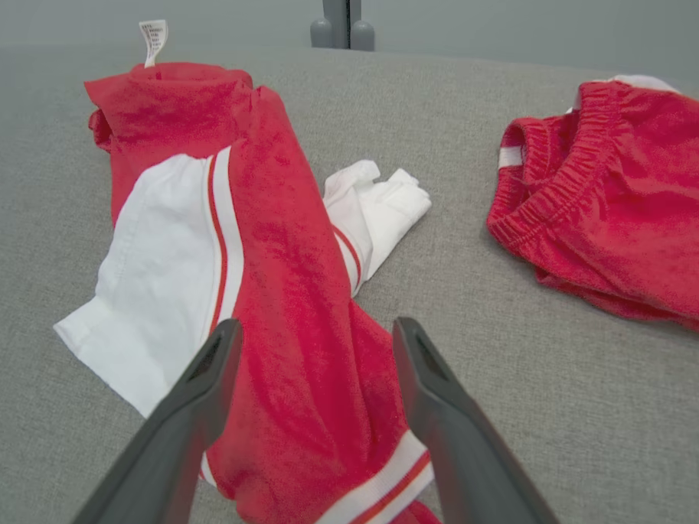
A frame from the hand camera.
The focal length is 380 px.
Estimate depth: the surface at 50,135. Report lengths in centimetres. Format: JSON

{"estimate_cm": 30.1}

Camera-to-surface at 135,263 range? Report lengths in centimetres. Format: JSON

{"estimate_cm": 19.0}

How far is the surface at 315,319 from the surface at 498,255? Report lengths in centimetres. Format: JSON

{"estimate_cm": 12.5}

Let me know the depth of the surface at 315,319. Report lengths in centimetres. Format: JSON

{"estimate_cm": 14.5}

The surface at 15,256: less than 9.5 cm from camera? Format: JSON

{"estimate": false}

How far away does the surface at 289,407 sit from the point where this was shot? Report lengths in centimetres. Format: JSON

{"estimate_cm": 13.1}

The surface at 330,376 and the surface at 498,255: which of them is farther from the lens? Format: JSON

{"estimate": "surface at 498,255"}

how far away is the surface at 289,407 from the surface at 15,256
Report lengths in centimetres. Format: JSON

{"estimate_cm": 23.2}

